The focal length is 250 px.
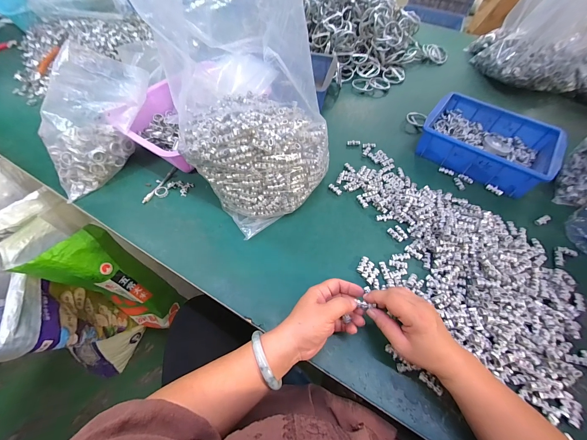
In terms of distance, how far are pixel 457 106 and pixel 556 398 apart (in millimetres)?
557

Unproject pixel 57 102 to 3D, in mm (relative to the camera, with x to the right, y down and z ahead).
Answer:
(-409, -204, 435)

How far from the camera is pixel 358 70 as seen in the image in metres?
0.736

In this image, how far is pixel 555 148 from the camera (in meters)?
0.473

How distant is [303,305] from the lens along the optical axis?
315 mm

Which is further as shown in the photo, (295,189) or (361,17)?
(361,17)

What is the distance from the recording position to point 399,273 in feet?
1.342

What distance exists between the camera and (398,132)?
60.8cm

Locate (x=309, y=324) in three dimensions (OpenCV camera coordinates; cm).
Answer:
(1.8, 12.2, 29.3)

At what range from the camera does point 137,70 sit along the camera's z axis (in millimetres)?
474

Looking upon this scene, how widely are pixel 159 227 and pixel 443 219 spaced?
0.505m

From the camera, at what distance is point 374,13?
69.2 cm

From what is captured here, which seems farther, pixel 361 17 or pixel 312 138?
pixel 361 17

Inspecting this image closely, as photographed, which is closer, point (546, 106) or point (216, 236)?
point (216, 236)

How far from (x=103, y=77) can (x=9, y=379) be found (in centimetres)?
116.4

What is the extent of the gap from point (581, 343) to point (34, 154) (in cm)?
103.1

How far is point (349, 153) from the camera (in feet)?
1.874

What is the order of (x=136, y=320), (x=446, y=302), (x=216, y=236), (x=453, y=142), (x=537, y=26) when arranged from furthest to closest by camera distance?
(x=136, y=320), (x=537, y=26), (x=453, y=142), (x=216, y=236), (x=446, y=302)

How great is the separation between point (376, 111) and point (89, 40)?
2.700 ft

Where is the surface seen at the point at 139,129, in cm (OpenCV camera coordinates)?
(-33.6, -19.7, 54.7)

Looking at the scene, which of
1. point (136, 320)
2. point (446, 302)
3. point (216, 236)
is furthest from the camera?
point (136, 320)

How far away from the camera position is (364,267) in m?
0.412

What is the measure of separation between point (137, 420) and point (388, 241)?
408mm
